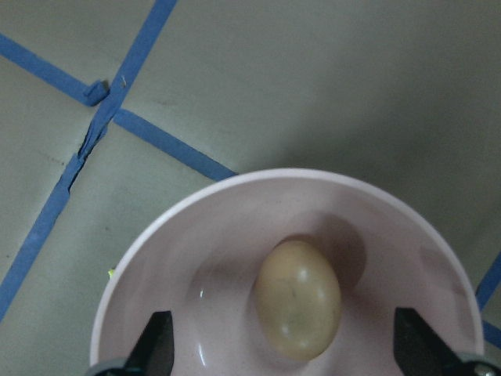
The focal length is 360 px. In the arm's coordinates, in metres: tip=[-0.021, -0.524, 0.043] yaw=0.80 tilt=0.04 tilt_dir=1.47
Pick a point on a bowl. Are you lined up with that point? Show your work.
Bowl: pixel (192, 265)
Spot straight below the gripper: (278, 310)
Gap right in the image: about -0.043 m
Gap up in the image: about 0.015 m
Image right, in the arm's axes = (cos(yaw), sin(yaw)) = (cos(0.80), sin(0.80)) = (0.697, 0.717)
Image up, in the arm's axes = (-sin(yaw), cos(yaw)) = (-0.717, 0.697)
Move = gap right * image right + gap up * image up = -0.043 * (0.697, 0.717) + 0.015 * (-0.717, 0.697) = (-0.041, -0.020) m
Target = tip + move = (-0.021, -0.524) + (-0.041, -0.020) = (-0.062, -0.544) m
Length of the move = sqrt((-0.041)^2 + (-0.020)^2) = 0.046 m
Lined up (within 0.02 m)? 0.046 >= 0.02, so no
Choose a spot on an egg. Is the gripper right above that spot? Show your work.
Egg: pixel (296, 286)
Spot straight below the gripper: (278, 310)
Gap right in the image: about 0.009 m
Gap up in the image: about 0.011 m
Image right, in the arm's axes = (cos(yaw), sin(yaw)) = (cos(0.80), sin(0.80)) = (0.697, 0.717)
Image up, in the arm's axes = (-sin(yaw), cos(yaw)) = (-0.717, 0.697)
Move = gap right * image right + gap up * image up = 0.009 * (0.697, 0.717) + 0.011 * (-0.717, 0.697) = (-0.002, 0.014) m
Target = tip + move = (-0.021, -0.524) + (-0.002, 0.014) = (-0.023, -0.510) m
Length of the move = sqrt((-0.002)^2 + 0.014^2) = 0.014 m
Lined up (within 0.02 m)? 0.014 < 0.02, so yes
